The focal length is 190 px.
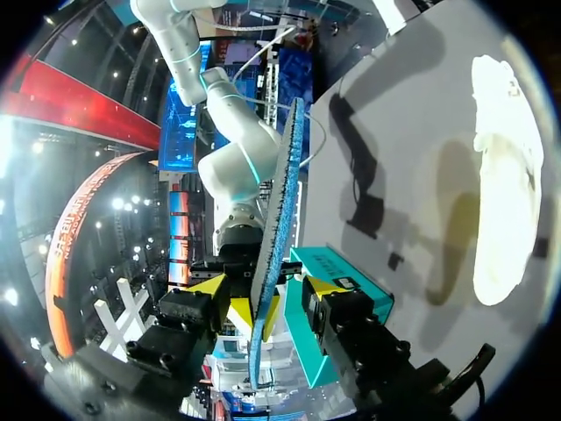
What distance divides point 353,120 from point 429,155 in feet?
0.988

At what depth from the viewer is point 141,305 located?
3737mm

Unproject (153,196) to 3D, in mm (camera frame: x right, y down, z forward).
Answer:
(-3794, -445, 4926)

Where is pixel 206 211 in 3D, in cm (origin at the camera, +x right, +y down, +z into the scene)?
(-219.0, 5.0, 567.0)

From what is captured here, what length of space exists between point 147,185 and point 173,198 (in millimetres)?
1006

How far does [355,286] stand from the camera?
0.374 metres

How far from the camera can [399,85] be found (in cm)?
26.6

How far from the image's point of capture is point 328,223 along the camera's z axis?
2.161 feet

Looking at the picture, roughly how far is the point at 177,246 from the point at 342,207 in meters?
6.241

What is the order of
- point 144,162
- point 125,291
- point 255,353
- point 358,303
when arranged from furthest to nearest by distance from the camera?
point 144,162, point 125,291, point 255,353, point 358,303

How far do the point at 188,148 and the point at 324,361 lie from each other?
247.9 cm

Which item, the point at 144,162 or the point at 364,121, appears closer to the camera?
the point at 364,121

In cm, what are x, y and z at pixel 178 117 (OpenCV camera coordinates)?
(-128.2, -122.5, 200.6)

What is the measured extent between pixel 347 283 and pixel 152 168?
5.982 m

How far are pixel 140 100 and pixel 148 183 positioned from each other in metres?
2.536

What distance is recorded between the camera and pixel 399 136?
304 mm

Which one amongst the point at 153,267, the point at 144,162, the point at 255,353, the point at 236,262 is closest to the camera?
the point at 255,353

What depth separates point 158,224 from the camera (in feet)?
17.289

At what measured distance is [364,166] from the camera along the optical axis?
444 millimetres

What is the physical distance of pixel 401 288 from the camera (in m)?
0.289

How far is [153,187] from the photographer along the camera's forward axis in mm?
4873

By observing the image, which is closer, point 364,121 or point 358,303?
point 358,303
